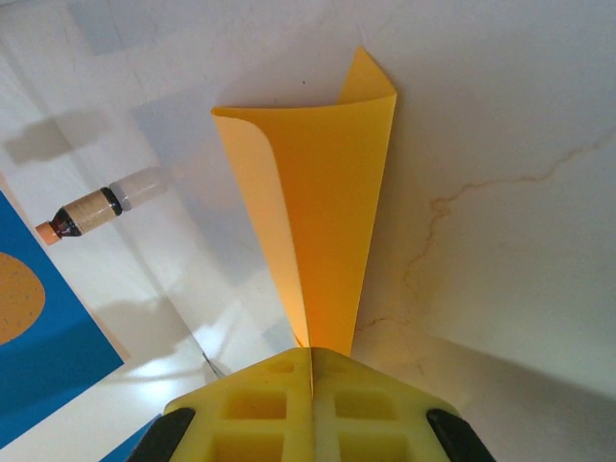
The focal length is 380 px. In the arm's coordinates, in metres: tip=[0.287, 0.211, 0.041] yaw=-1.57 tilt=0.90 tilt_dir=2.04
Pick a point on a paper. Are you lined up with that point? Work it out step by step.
Paper: at (306, 164)
Where the gripper would land, going straight down: (361, 323)
Offset right in the image ≈ -0.019 m
Offset up in the image ≈ 0.043 m
Image right, in the arm's axes = (cos(yaw), sin(yaw)) = (cos(-1.57), sin(-1.57)) = (0.001, -1.000)
Image up, in the arm's axes = (-sin(yaw), cos(yaw)) = (1.000, 0.001)
Move = offset right · image right + offset up · image up = -0.019 · (0.001, -1.000) + 0.043 · (1.000, 0.001) = (0.043, 0.019) m
Target = tip + move = (0.287, 0.211) + (0.043, 0.019) = (0.330, 0.230) m
Length of the move = √(0.043² + 0.019²) = 0.047 m
Lined up (within 0.02 m)? 0.047 ≥ 0.02, so no
